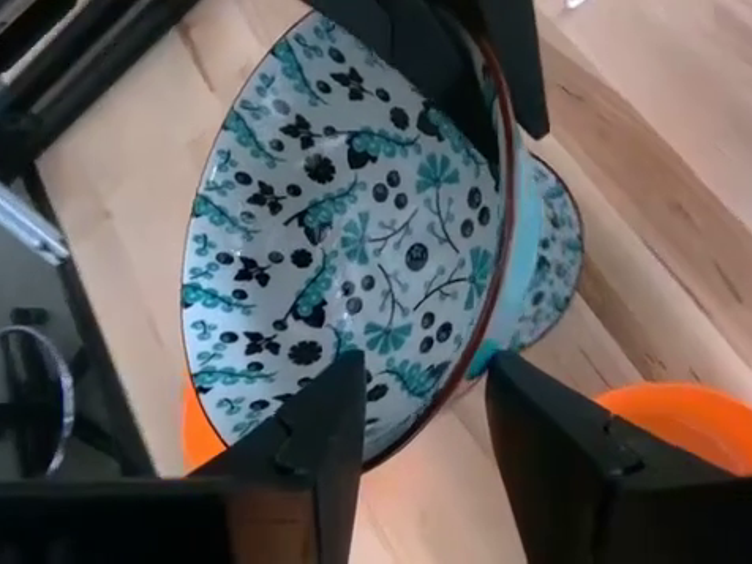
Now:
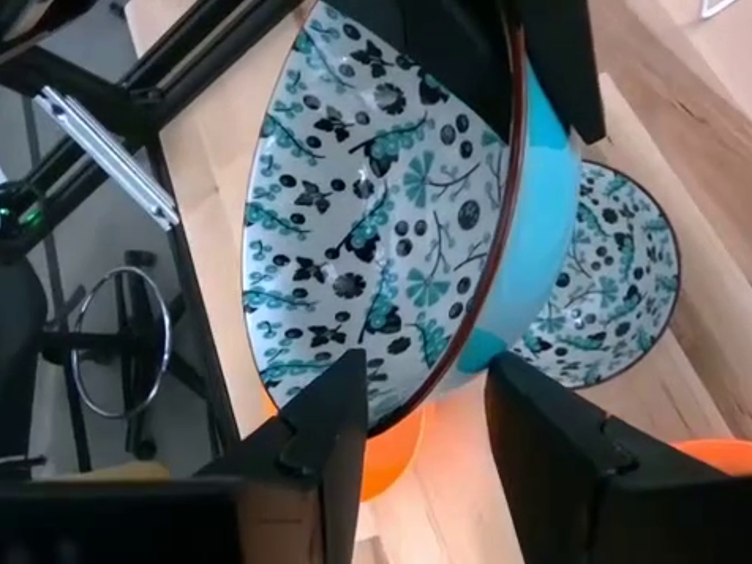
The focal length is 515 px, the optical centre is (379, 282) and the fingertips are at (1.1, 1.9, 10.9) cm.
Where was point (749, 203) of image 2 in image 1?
[629, 166]
